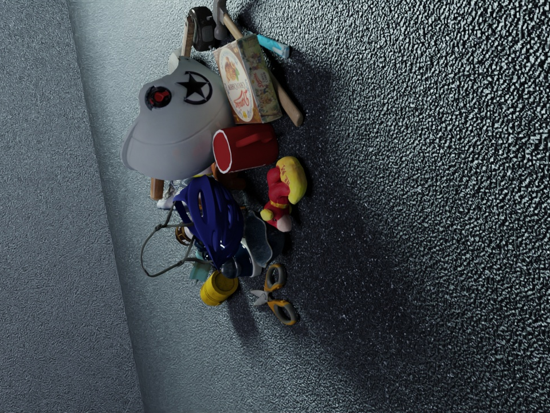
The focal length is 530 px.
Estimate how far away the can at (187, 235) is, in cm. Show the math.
Opposite edges: (176, 226), (188, 245)
Real size ≈ 6.0 cm
Size in the image = sqrt((188 - 176)^2 + (245 - 226)^2) = 22 px
Depth = focal length * real size / size in the image = 530 * 6.0 / 22 = 144.5 cm
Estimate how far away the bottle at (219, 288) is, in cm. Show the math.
Opposite edges: (235, 278), (212, 305)
Real size ≈ 9.4 cm
Size in the image = sqrt((235 - 212)^2 + (305 - 278)^2) = 35 px
Depth = focal length * real size / size in the image = 530 * 9.4 / 35 = 142.3 cm
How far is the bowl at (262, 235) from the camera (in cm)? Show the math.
Opposite edges: (244, 217), (284, 247)
Real size ≈ 9.7 cm
Size in the image = sqrt((284 - 244)^2 + (247 - 217)^2) = 50 px
Depth = focal length * real size / size in the image = 530 * 9.7 / 50 = 102.8 cm
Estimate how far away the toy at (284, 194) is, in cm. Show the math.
Opposite edges: (296, 157), (271, 225)
Real size ≈ 12.8 cm
Size in the image = sqrt((296 - 271)^2 + (225 - 157)^2) = 72 px
Depth = focal length * real size / size in the image = 530 * 12.8 / 72 = 94.2 cm
